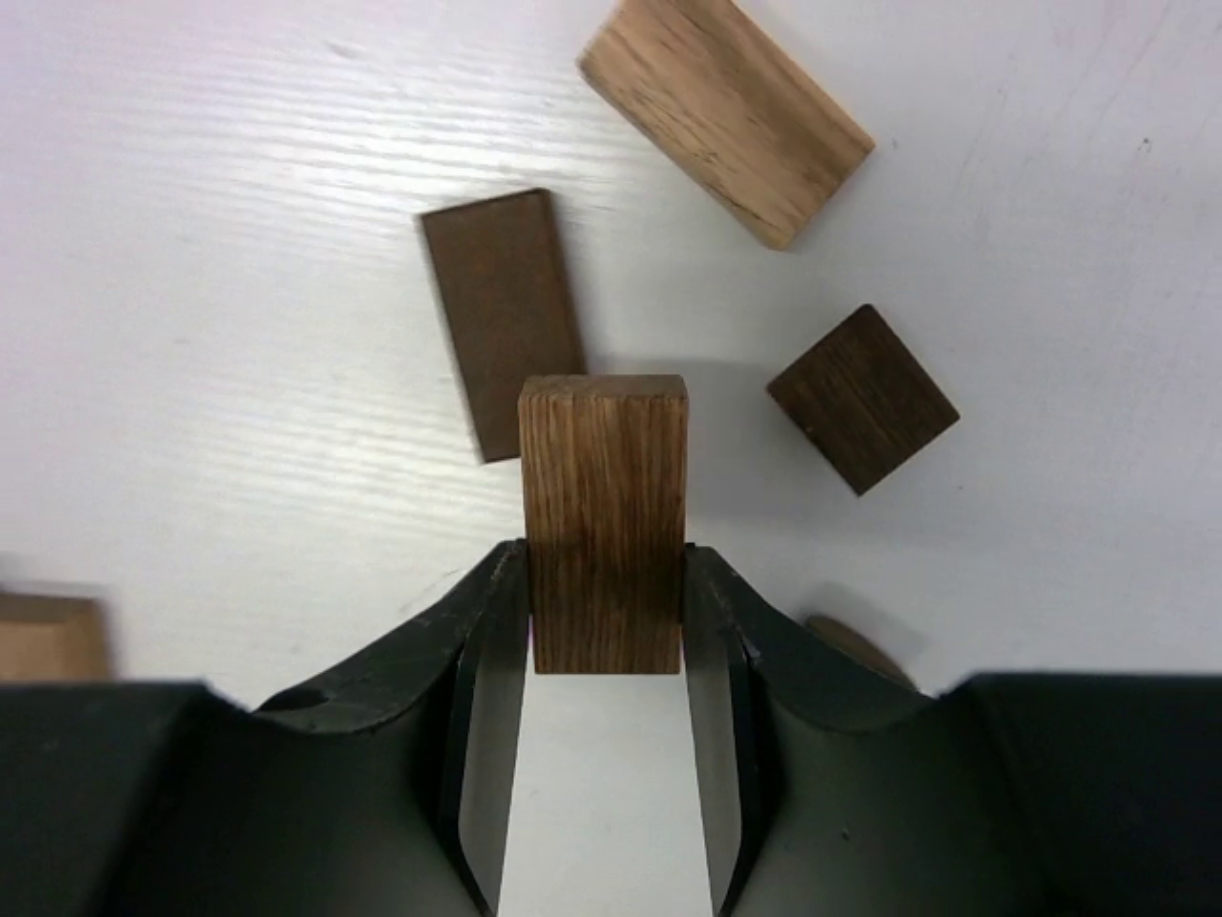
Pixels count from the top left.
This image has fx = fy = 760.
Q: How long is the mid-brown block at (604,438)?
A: 0.059 m
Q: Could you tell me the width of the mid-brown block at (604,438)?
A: 0.030 m
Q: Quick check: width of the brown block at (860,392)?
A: 0.029 m
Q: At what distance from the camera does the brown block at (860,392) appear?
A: 0.170 m
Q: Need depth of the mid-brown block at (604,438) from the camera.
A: 0.136 m
